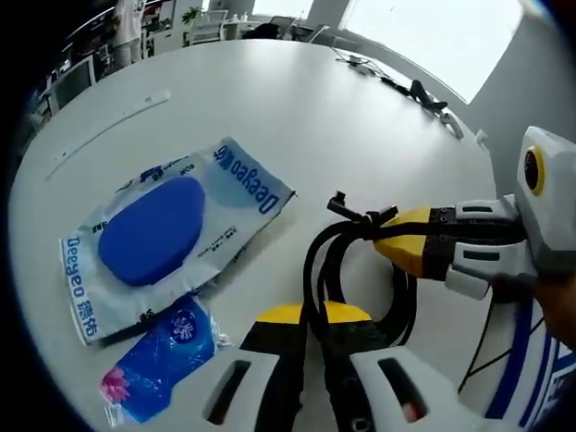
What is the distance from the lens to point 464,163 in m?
0.37

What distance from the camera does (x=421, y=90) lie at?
53.0 cm

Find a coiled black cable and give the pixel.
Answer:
[327, 260]

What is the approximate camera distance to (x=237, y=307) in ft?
0.39

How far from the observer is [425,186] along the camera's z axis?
0.785 feet

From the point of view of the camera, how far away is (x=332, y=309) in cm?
9.3

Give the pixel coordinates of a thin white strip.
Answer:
(133, 111)

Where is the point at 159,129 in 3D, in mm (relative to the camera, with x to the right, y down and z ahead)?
(-172, -112, 198)

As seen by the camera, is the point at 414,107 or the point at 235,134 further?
the point at 414,107

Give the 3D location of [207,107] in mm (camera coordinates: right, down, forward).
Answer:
(-120, -155, 236)

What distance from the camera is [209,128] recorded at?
0.693 feet

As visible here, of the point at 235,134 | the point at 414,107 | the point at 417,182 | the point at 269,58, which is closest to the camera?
the point at 235,134

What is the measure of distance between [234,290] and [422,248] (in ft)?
0.43

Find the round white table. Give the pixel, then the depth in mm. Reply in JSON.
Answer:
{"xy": [298, 113], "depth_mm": 262}

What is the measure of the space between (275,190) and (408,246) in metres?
0.10

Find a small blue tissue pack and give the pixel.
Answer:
[164, 357]

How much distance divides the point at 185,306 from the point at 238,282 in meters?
0.04

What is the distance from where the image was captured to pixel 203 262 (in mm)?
119

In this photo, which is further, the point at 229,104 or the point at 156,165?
the point at 229,104

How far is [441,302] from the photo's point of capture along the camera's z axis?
14.5 cm

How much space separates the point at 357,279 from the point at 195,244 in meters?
0.13
